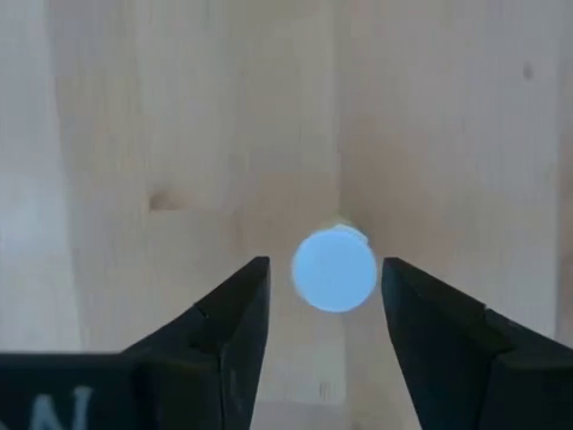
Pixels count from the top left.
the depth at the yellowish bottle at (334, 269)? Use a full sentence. The camera sees the yellowish bottle at (334, 269) at a depth of 117 mm.
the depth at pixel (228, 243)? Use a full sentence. The camera sees pixel (228, 243) at a depth of 189 mm.
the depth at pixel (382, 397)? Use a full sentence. The camera sees pixel (382, 397) at a depth of 185 mm.
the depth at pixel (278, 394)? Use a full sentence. The camera sees pixel (278, 394) at a depth of 193 mm.
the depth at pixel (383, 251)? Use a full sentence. The camera sees pixel (383, 251) at a depth of 177 mm.
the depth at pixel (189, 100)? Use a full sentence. The camera sees pixel (189, 100) at a depth of 184 mm.
